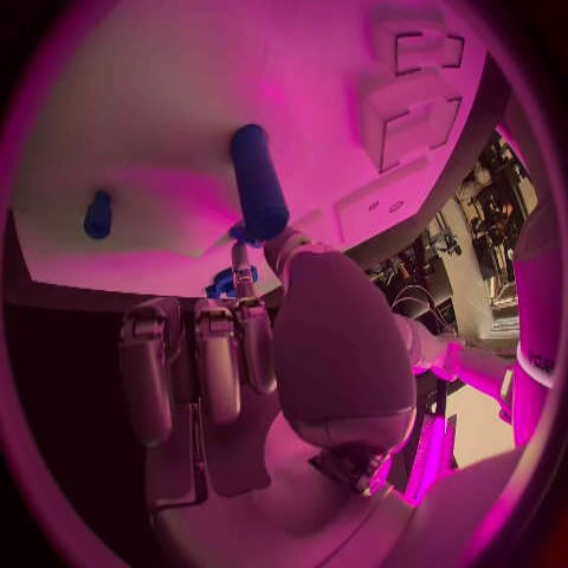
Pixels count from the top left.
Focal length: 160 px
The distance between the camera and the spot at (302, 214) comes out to 0.15m.
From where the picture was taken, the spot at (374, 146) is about 0.08m away.
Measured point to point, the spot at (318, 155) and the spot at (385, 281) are 1.48m apart.
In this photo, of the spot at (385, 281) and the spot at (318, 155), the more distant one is the spot at (385, 281).
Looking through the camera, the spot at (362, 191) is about 0.13m away.
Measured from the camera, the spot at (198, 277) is 0.18m away.
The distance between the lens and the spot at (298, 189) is 0.12m.
